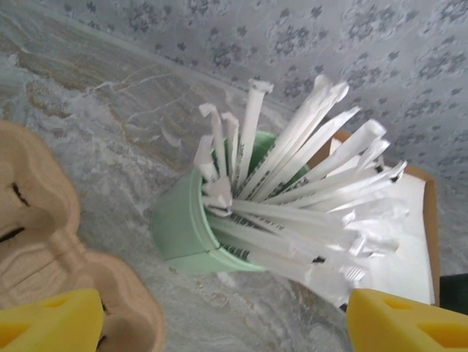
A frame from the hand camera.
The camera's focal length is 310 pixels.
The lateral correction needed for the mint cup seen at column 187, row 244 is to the left.
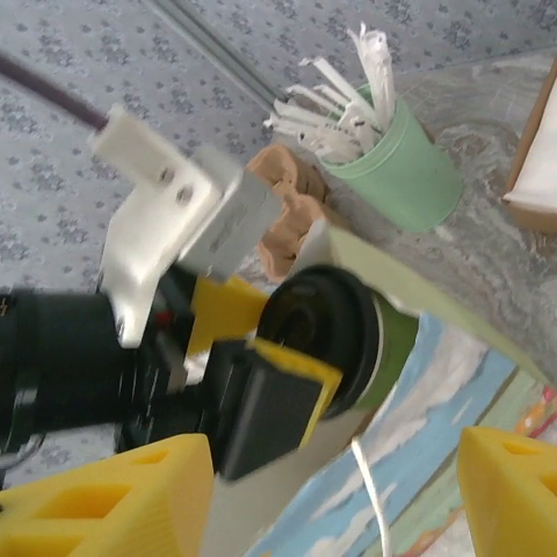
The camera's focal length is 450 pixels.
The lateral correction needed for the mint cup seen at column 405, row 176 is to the right.
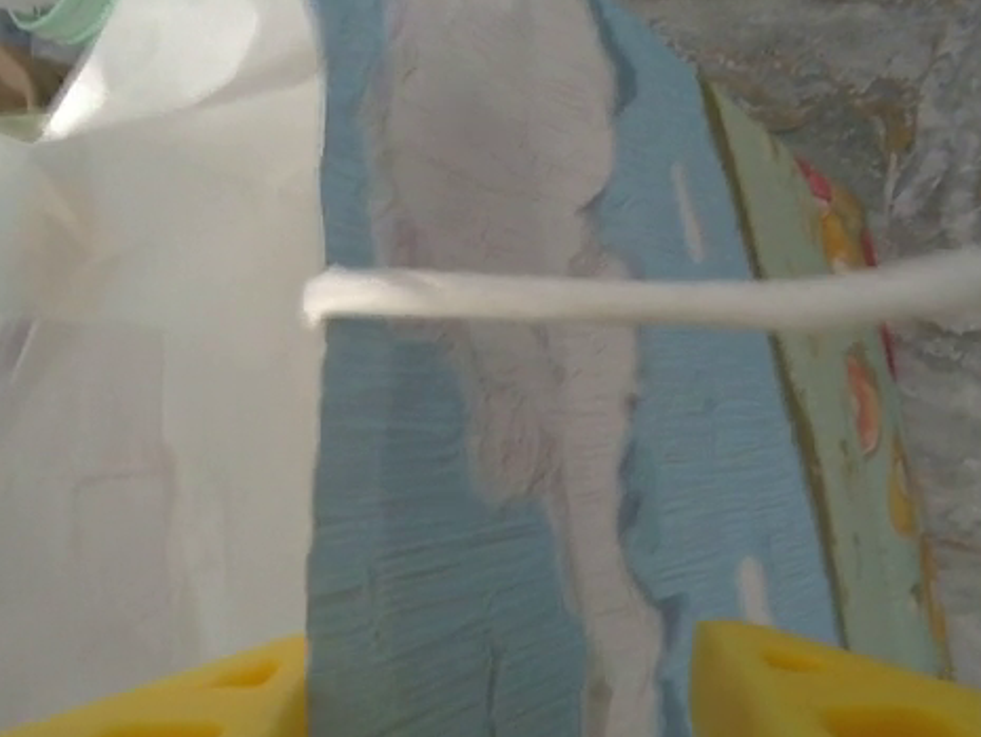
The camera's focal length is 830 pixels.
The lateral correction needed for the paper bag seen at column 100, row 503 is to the left.
